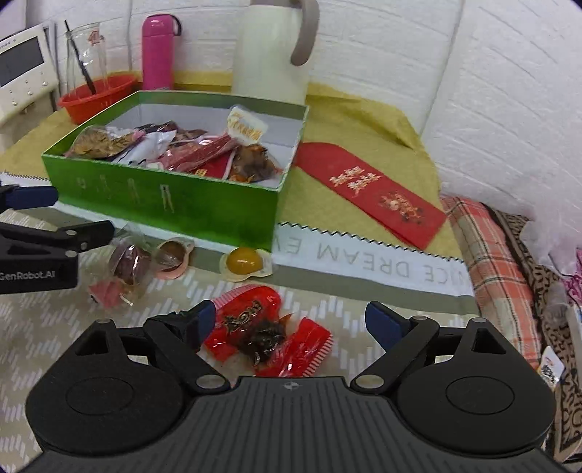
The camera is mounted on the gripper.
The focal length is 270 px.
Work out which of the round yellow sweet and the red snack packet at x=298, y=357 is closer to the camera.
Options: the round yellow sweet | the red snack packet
the red snack packet
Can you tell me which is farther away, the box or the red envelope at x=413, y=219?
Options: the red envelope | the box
the red envelope
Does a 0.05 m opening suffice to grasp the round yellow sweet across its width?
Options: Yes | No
Yes
